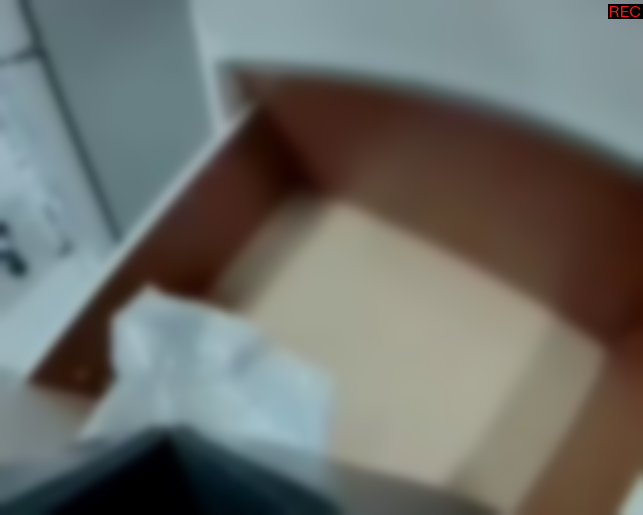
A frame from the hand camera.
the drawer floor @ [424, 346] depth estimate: 9.0 inches
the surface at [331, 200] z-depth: 11.7 inches
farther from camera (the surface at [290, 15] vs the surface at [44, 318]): the surface at [44, 318]
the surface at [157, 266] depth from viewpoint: 8.6 inches
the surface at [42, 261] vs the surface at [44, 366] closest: the surface at [44, 366]
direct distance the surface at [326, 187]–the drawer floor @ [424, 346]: 5.8 inches
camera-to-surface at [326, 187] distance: 11.4 inches
